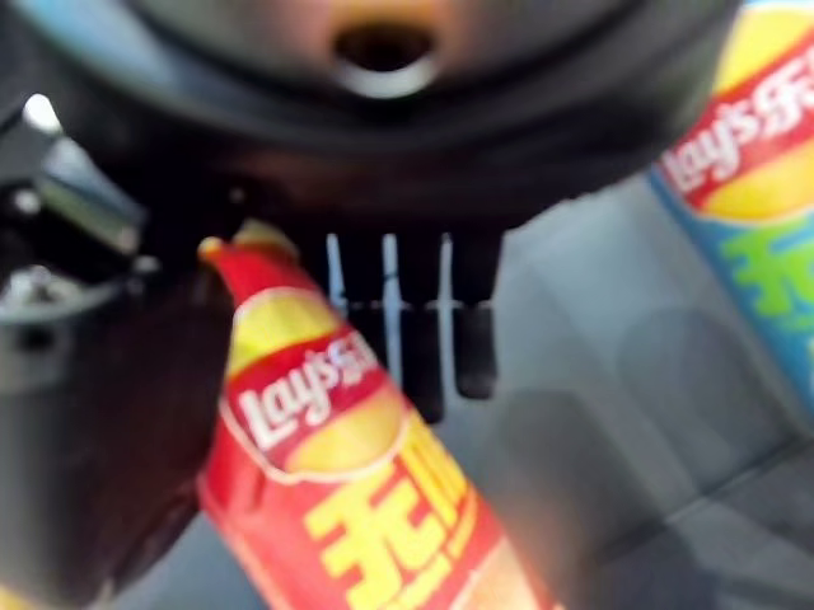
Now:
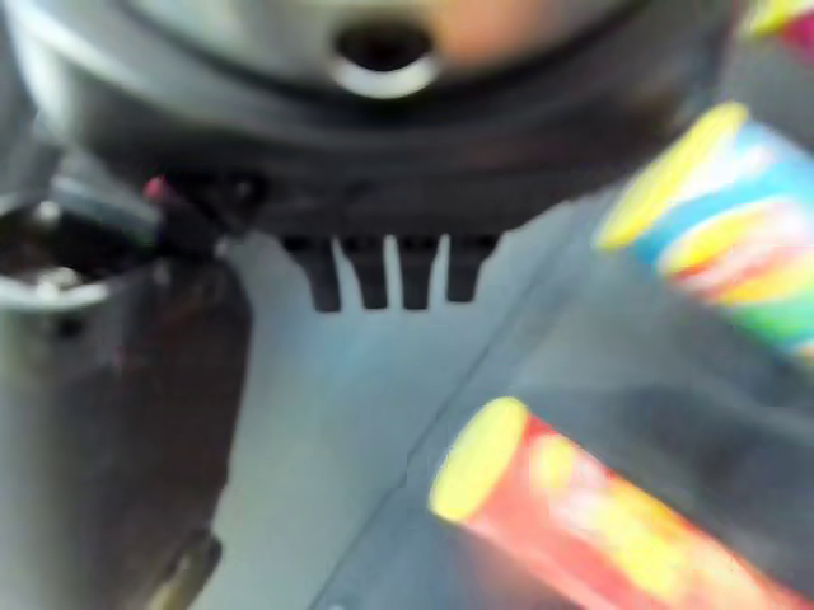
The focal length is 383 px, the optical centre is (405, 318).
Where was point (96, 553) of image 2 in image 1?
on the gripper
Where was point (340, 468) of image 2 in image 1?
hidden
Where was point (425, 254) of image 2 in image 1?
on the gripper
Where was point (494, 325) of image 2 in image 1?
hidden
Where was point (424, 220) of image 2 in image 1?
on the gripper
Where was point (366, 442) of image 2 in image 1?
hidden
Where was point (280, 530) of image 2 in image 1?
hidden
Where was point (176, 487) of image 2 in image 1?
on the gripper
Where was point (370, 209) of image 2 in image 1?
on the gripper
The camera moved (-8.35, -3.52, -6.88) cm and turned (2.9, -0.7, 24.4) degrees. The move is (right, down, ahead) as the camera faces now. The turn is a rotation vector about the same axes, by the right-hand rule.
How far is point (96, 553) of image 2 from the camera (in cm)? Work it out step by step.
In image 1: it moves with the camera, so can't triangulate
Depth ≈ 6.2 cm
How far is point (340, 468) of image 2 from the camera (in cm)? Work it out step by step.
In image 1: hidden, so can't triangulate
Depth ≈ 36.6 cm
